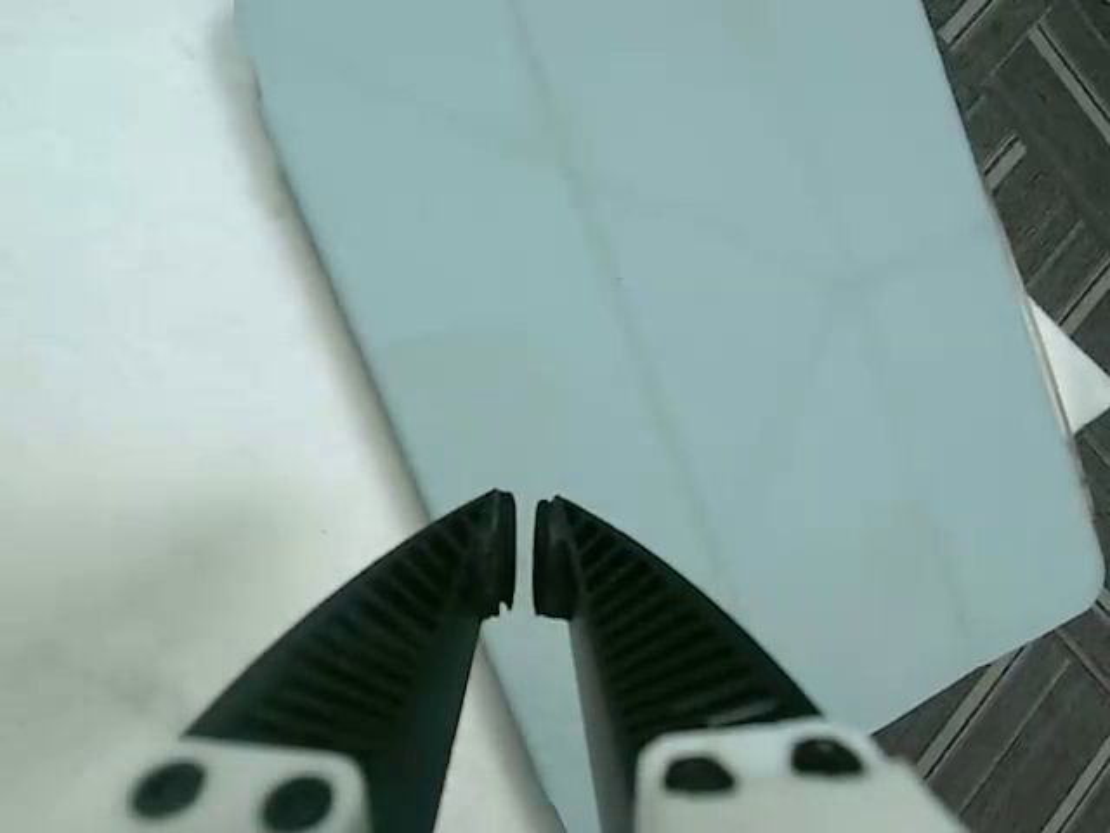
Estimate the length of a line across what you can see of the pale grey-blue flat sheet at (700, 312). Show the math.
Actual span ≈ 18.9 cm
Edge pixels: (395, 423), (992, 208)
Apparent span = √((992 − 395)² + (423 − 208)²) = 635 px
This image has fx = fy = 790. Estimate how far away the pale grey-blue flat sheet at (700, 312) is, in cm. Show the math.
Depth = focal length × actual span ÷ apparent span = 790 × 18.9 ÷ 635 = 23.5 cm
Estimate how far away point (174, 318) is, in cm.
19.6
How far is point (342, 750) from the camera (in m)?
0.081
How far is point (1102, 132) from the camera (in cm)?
116.2
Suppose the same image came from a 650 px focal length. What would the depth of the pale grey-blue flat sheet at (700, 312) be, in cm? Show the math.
Depth = focal length × actual span ÷ apparent span = 650 × 18.9 ÷ 635 = 19.3 cm
